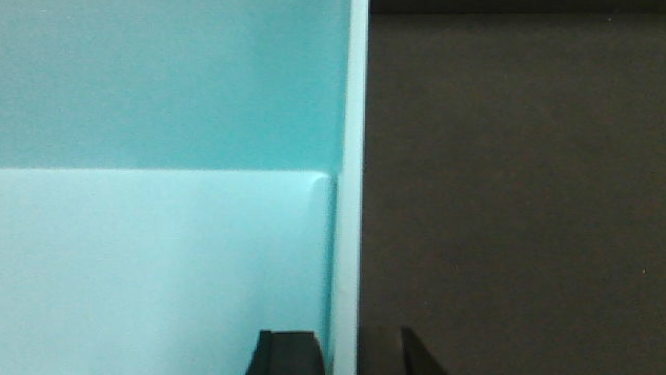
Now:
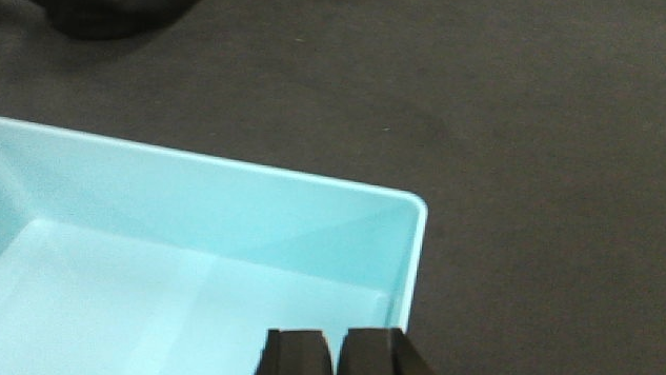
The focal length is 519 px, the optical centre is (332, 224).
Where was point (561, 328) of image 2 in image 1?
[468, 353]
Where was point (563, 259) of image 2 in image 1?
[466, 295]
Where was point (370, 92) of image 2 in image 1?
hidden
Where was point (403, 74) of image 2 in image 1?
hidden
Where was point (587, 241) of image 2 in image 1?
[483, 277]
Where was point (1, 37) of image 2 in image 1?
out of view
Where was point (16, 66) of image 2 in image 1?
out of view
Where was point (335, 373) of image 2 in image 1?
on the gripper
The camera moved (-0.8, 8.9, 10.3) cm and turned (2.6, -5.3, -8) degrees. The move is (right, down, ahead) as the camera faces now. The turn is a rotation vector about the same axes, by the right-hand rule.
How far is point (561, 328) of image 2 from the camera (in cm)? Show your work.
Match in image 1: (468, 353)
Lens distortion: small
Without the rotation = (468, 353) rotated by (-2.6, 5.3, 8) degrees = (501, 404)
Disparity in y = 404 - 328 = 76 px
Pixels from centre = 404 - 224 = 180 px
Depth = (focal length × move down - pixels from centre × move ahead) / disparity = (519 × 8.9 - 180 × 10.3) / 76 = (4619.1 - 1854) / 76 = 2765.1 / 76 = 36.4 cm
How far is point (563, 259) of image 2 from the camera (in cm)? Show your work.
Match in image 1: (466, 295)
Lens distortion: small
Without the rotation = (466, 295) rotated by (-2.6, 5.3, 8) degrees = (506, 344)
Disparity in y = 344 - 259 = 85 px
Pixels from centre = 344 - 224 = 120 px
Depth = (focal length × move down - pixels from centre × move ahead) / disparity = (519 × 8.9 - 120 × 10.3) / 85 = (4619.1 - 1236) / 85 = 3383.1 / 85 = 39.8 cm
